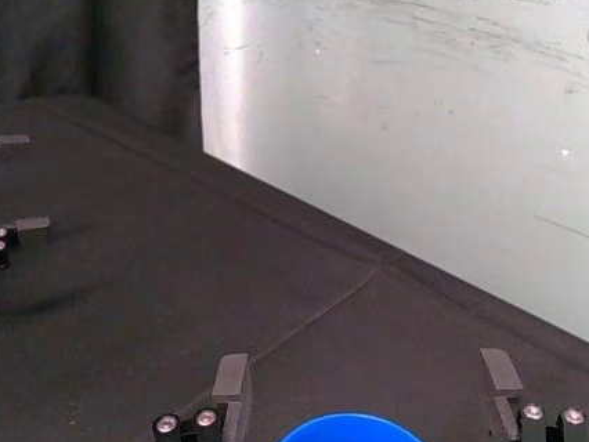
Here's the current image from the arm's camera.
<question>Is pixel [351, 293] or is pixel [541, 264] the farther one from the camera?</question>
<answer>pixel [541, 264]</answer>
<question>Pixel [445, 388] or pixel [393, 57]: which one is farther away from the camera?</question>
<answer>pixel [393, 57]</answer>
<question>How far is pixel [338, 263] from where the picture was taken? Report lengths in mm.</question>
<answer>473 mm</answer>
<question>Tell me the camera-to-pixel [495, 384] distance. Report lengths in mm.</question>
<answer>160 mm</answer>
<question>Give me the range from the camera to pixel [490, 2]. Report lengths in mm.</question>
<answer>626 mm</answer>
